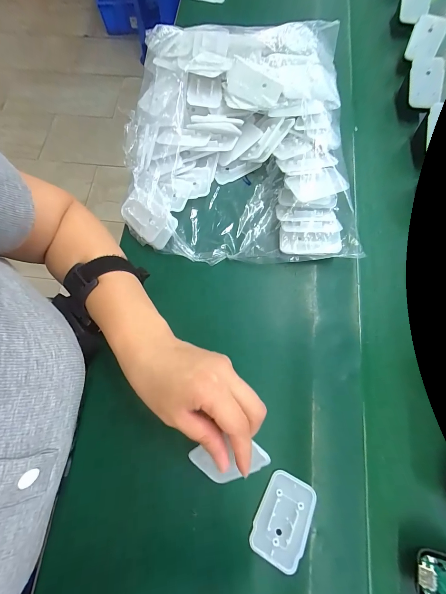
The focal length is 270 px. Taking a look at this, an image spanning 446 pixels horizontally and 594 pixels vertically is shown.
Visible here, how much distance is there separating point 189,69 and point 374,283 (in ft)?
1.13

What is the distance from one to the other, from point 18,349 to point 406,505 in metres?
0.36

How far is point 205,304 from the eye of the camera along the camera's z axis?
32.8 cm

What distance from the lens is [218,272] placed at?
0.32 meters

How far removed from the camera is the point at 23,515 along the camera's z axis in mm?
165

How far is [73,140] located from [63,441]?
1456 mm

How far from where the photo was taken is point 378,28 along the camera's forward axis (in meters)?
0.45

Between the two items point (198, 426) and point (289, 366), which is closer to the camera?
point (198, 426)

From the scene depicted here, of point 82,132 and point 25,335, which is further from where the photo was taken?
point 82,132

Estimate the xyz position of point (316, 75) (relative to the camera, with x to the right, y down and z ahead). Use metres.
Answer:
(0.114, -0.271, 0.319)

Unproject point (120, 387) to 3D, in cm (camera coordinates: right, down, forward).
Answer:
(-11.0, 9.7, 28.7)

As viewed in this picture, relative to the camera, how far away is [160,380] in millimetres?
197

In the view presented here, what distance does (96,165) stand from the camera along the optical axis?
1.21 metres

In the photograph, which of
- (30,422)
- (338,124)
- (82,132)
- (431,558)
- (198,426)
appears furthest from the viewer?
(82,132)

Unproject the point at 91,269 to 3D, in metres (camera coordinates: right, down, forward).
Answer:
(-0.125, -0.026, 0.252)

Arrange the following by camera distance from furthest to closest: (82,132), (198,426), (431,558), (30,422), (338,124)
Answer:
(82,132) → (338,124) → (431,558) → (198,426) → (30,422)

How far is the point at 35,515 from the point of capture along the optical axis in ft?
0.57

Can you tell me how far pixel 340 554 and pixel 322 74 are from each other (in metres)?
0.51

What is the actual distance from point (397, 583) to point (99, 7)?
1917 mm

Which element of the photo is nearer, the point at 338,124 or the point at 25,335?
the point at 25,335

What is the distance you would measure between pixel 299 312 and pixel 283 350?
0.05 metres

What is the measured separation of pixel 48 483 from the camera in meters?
0.18

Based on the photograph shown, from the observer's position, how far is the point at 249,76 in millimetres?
311
